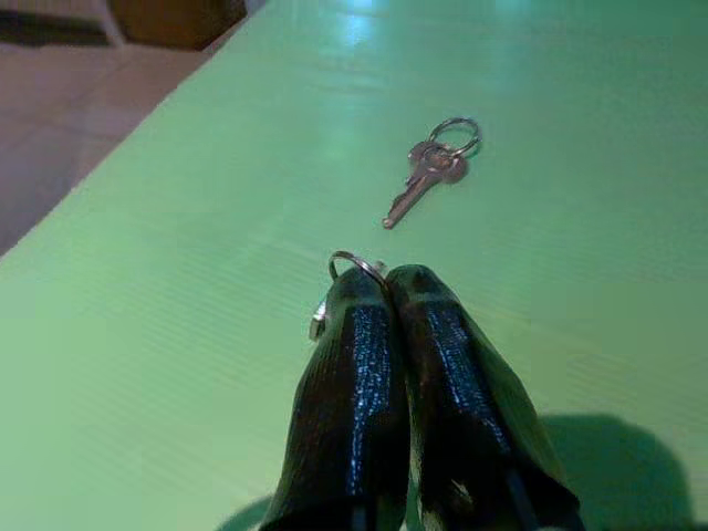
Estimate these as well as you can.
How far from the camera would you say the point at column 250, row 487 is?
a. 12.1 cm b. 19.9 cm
a. 12.1 cm

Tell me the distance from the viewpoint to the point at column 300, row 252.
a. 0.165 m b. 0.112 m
a. 0.165 m

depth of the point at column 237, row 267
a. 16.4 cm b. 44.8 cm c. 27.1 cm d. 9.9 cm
a. 16.4 cm

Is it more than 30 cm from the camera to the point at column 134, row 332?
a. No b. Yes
a. No

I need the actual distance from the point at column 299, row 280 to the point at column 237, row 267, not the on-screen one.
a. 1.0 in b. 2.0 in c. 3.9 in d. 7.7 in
a. 1.0 in

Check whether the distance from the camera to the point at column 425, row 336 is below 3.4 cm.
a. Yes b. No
b. No

